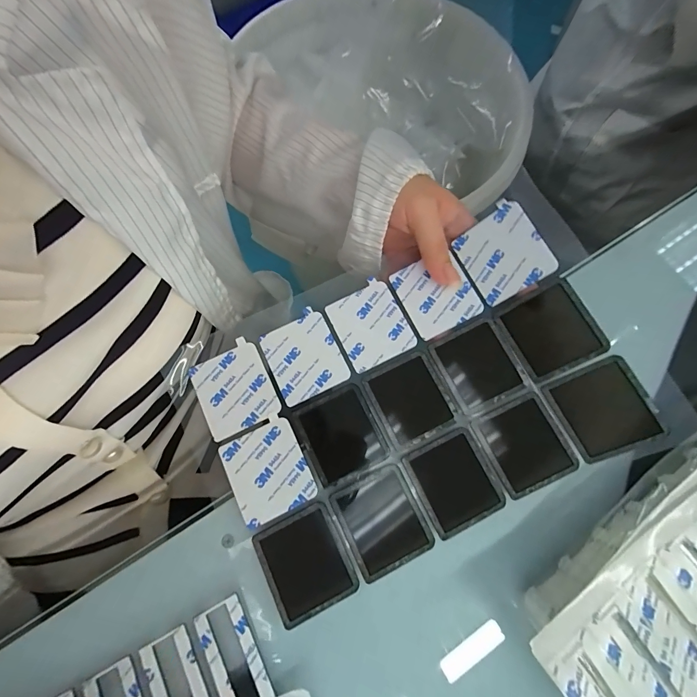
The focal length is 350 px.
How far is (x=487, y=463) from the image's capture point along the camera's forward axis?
23.3 cm

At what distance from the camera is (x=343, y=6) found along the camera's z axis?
2.063 feet

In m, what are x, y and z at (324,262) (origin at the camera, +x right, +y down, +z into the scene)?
(-0.037, -0.136, 0.564)

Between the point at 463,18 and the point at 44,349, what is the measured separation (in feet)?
2.613

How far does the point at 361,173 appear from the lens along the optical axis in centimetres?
24.4

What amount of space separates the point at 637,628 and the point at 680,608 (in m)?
0.028

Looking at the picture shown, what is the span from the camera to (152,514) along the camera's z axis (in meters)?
0.290

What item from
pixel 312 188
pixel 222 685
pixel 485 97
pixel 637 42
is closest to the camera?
pixel 222 685

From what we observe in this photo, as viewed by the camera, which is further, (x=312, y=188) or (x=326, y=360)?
(x=312, y=188)

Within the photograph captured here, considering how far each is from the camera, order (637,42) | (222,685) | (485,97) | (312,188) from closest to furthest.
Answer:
(222,685)
(312,188)
(637,42)
(485,97)

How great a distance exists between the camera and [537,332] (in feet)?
1.070

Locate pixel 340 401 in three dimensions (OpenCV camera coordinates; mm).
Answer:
(-5, 36, 244)

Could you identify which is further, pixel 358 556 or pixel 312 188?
pixel 312 188

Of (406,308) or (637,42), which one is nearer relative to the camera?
(406,308)

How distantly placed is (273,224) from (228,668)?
379 millimetres

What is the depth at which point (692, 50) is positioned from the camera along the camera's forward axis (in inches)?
15.14

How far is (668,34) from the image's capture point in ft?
1.389

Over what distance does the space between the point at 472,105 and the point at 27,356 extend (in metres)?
0.748

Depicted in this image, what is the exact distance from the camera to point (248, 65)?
1.053ft

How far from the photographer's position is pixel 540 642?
0.175 metres

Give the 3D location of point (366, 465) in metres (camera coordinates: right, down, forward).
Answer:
(0.012, 0.076, 0.232)

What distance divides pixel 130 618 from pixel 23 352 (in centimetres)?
16.3

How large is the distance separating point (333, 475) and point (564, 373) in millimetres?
164
